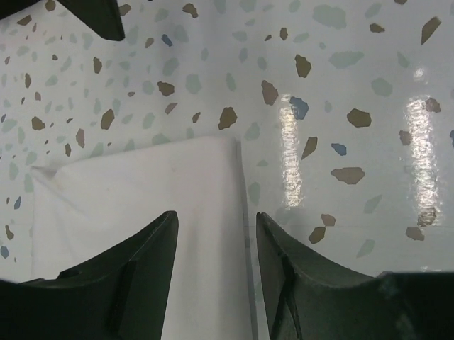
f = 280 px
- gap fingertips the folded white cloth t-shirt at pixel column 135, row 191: 0.129 m
